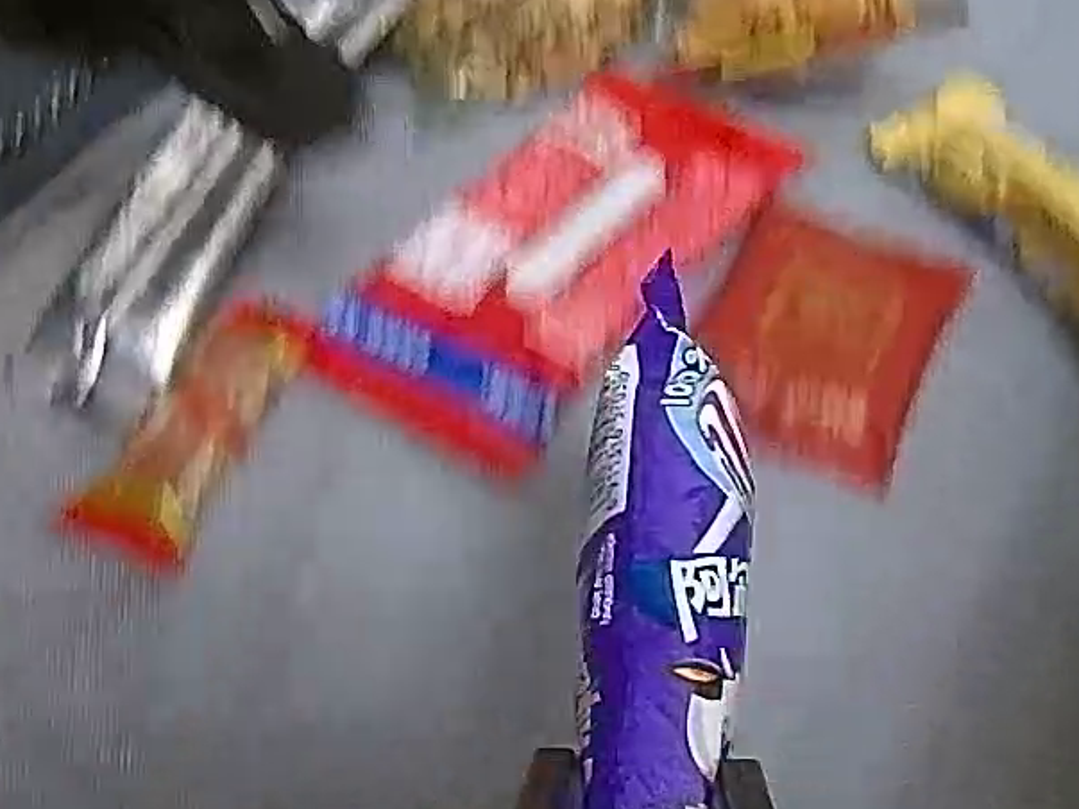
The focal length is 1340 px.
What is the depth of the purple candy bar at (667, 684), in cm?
13.9
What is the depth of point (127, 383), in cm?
27.2
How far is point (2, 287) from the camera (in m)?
0.281
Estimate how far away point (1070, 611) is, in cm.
26.9
